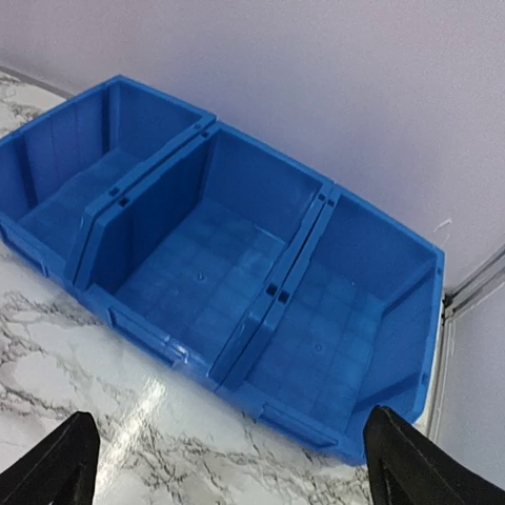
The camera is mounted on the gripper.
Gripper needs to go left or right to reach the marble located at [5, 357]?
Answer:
left
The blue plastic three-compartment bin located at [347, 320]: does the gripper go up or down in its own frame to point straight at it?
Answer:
down
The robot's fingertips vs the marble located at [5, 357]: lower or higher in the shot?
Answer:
lower
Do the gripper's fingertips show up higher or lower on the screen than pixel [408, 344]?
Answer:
lower
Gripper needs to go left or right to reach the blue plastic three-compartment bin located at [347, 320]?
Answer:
right
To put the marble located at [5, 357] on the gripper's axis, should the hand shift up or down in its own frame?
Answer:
down
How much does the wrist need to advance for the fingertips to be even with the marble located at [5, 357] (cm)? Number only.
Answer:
15.7
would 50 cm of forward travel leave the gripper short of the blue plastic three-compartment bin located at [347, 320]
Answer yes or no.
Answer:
no
